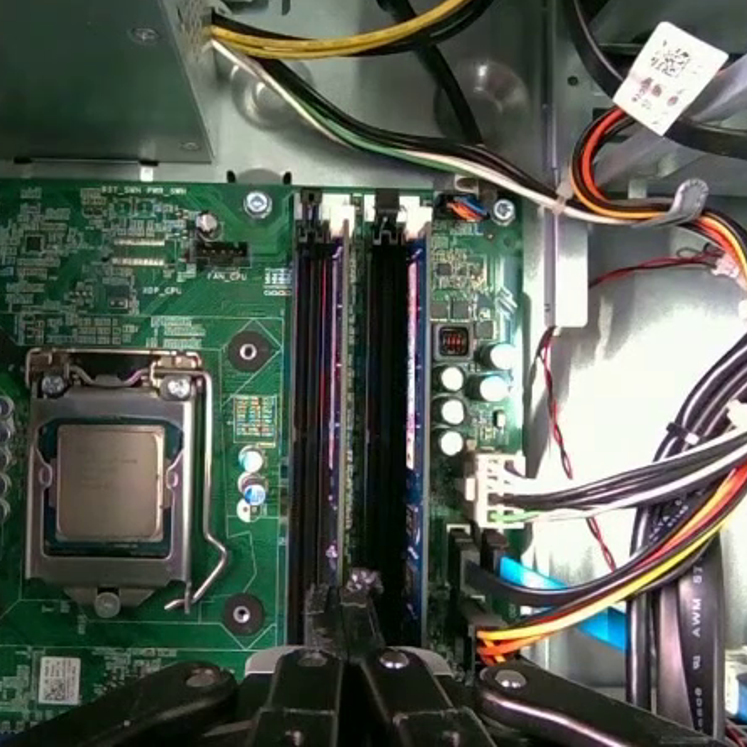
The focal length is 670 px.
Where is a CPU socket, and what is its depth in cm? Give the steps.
Position in the image: (121, 418)
Endpoints: (118, 351), (118, 596)
Size in pixels = 596 - 351 = 245 px
Physical size ≈ 6.9 cm
Depth = focal length · physical size / size in pixels = 670 · 6.9 / 245 = 18.9 cm
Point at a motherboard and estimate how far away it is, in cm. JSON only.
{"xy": [84, 423], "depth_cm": 18.7}
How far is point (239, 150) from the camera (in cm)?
20.8
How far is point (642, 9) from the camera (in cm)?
18.4
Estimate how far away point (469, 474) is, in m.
0.180
